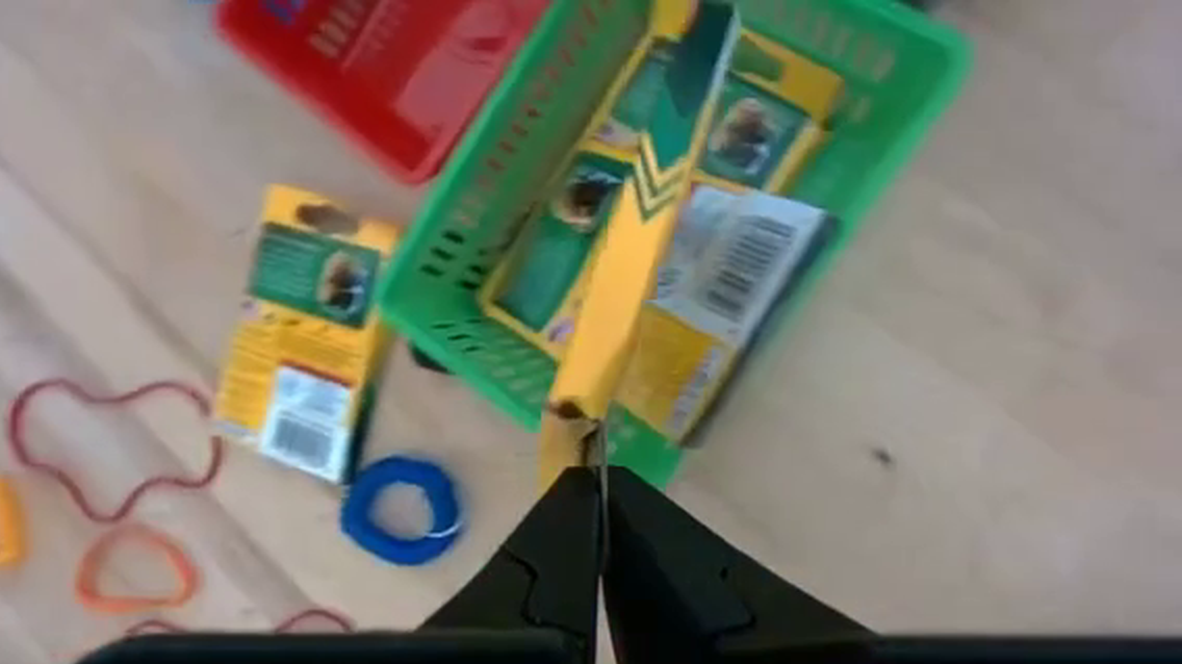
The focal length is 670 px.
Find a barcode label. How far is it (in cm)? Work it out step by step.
Pixel: (304, 436)
Edges: (299, 466), (320, 379)
Size in pixels = √((320 - 299)² + (466 - 379)²) = 89 px
Physical size ≈ 3.9 cm
Depth = focal length · physical size / size in pixels = 670 · 3.9 / 89 = 29.4 cm
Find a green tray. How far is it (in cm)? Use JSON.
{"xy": [895, 55], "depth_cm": 17.7}
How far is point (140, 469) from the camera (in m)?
0.333
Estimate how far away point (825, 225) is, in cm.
17.1
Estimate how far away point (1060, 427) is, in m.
0.213
